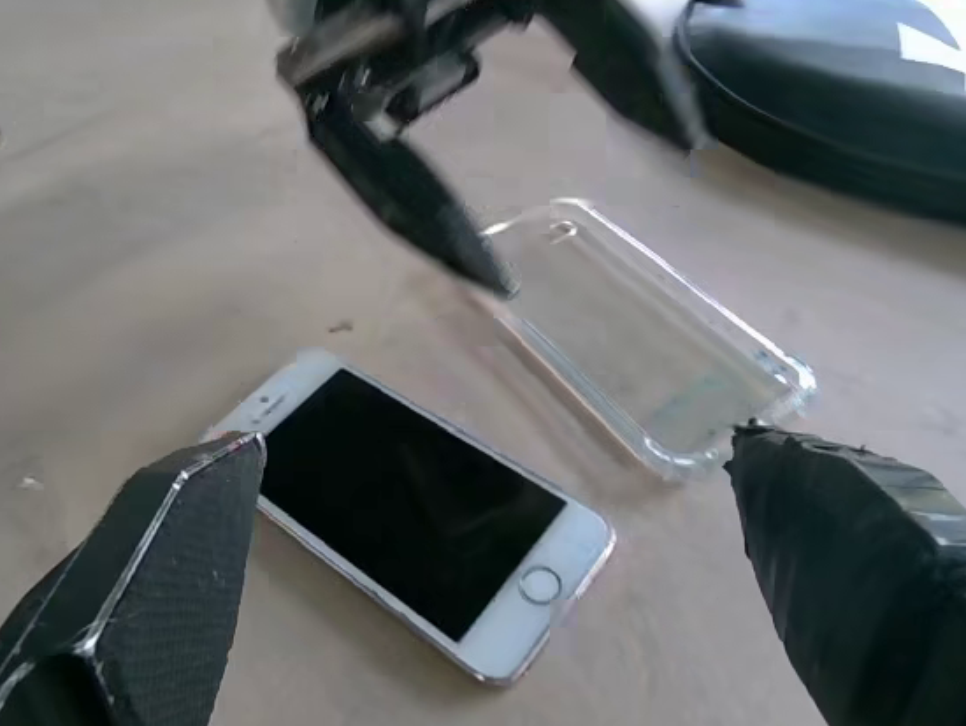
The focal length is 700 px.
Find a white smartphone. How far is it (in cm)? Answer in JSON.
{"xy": [469, 547], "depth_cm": 19.4}
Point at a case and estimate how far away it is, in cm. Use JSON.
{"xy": [638, 348], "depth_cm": 24.2}
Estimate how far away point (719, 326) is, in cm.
24.5
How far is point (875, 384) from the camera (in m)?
0.224
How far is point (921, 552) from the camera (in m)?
0.065
